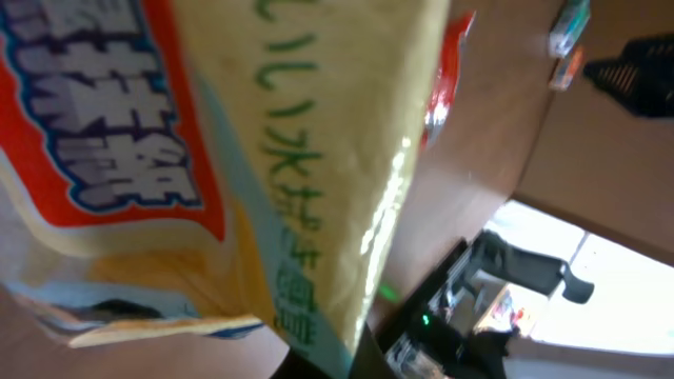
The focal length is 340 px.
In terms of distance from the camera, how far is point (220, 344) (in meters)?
0.242

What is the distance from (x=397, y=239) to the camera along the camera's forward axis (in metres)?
0.407

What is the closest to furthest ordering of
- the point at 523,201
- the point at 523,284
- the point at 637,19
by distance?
the point at 637,19 < the point at 523,201 < the point at 523,284

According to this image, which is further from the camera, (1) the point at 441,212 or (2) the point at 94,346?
(1) the point at 441,212

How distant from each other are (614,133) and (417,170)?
603 mm

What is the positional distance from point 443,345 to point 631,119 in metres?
0.594

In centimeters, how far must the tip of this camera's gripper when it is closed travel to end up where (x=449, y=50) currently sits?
21.8

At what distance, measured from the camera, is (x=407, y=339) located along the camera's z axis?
0.519m

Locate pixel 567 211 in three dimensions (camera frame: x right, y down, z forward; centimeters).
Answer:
(55.1, 5.1, 81.7)

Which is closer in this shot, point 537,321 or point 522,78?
point 522,78

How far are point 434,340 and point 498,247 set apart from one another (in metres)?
2.133

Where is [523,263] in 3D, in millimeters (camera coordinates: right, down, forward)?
(1242, 493, 2274)

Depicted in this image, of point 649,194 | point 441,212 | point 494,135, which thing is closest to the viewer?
point 441,212

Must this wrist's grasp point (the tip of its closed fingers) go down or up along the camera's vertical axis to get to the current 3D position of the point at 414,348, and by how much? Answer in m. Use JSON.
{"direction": "down", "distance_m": 0.221}

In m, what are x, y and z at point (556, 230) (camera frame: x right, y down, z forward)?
(1.579, 0.289, 2.455)

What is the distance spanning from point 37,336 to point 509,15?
478mm

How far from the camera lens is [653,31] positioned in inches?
24.76

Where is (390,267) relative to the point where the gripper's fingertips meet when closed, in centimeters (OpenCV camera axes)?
(6.6, 6.3, 33.1)

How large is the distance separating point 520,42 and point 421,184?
0.798ft

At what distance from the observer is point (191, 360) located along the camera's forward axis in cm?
22.6

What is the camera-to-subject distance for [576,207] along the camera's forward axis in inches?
31.50

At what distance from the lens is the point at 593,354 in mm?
409

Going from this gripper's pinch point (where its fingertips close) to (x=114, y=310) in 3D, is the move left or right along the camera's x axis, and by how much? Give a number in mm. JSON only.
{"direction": "left", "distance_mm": 84}

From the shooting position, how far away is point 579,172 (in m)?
0.773

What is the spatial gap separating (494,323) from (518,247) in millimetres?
668

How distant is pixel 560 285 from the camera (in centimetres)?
219.3

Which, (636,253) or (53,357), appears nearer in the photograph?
(53,357)
